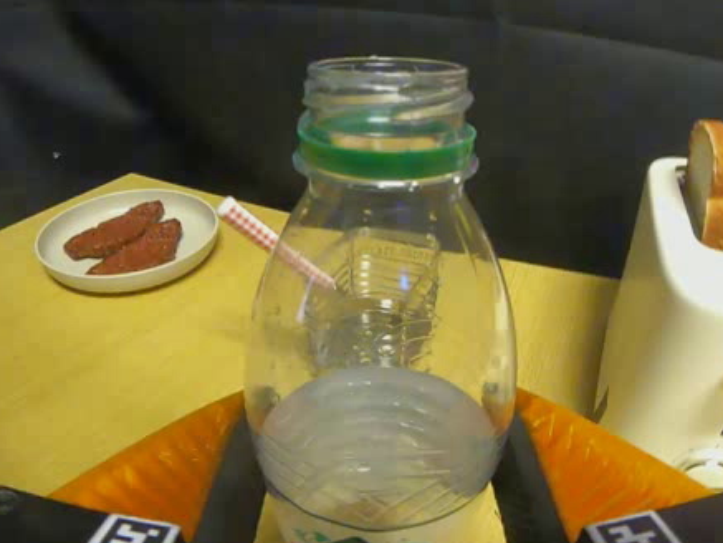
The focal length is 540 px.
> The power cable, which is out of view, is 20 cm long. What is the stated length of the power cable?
20 cm
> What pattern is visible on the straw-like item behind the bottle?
It bears a red and white checked pattern.
> Depth estimate for the surface at column 280, row 434, please. Answer in a sentence.
The depth of the surface at column 280, row 434 is 10.9 cm.
> Please determine whether the surface at column 40, row 166 is closer to the camera than the point at column 156, row 464.
No.
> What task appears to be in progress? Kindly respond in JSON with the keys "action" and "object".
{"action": "grasping or holding", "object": "clear plastic bottle"}
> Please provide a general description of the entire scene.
A clear plastic bottle without a cap stands in the foreground between the orange and black fingers of a gripper. Behind it, on a light wooden table, are a pale plate holding two reddish-brown pieces of food and a clear container with a patterned straw. A cream-coloured toaster with bread in it stands at the right, and a dark cloth forms the background.
> Let me know the depth of the surface at column 273, row 467. Answer in a sentence.
The range from the camera to the surface at column 273, row 467 is 11.3 cm.
